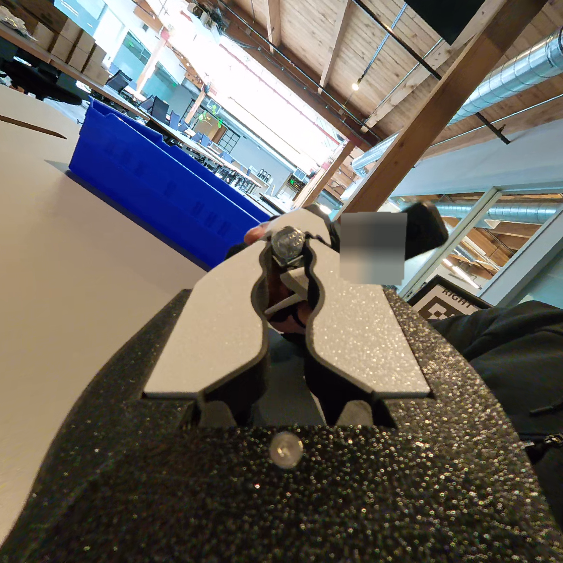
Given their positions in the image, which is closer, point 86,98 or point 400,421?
point 400,421

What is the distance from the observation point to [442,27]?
1.635 m

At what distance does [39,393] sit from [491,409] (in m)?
0.189

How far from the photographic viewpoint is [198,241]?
40.7 cm

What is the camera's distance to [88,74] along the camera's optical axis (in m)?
2.171

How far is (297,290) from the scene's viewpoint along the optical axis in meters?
0.159

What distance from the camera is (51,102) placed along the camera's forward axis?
2.623m

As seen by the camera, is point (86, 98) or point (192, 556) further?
point (86, 98)

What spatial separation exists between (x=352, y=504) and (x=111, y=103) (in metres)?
3.494

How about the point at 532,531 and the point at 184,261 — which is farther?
the point at 184,261

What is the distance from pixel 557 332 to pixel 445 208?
166.43 inches

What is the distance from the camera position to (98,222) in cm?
31.7

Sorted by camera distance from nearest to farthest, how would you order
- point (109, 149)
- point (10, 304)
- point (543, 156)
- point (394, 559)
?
point (394, 559) < point (10, 304) < point (109, 149) < point (543, 156)

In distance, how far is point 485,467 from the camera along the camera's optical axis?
0.052 metres

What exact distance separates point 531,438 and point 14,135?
0.684 meters

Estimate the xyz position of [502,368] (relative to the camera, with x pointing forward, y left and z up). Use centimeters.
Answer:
(32.1, -26.4, -10.2)

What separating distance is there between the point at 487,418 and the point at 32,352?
0.207m

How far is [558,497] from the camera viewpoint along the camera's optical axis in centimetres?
21.7

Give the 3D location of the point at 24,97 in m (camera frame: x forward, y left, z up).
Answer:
(0.525, 0.503, 0.364)

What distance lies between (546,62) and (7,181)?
2.716 m

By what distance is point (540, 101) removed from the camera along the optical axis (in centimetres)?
272.4

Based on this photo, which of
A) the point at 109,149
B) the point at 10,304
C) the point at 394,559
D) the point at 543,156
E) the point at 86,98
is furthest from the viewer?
the point at 543,156

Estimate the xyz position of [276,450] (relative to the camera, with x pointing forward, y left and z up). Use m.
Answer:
(0.053, 0.001, -0.031)
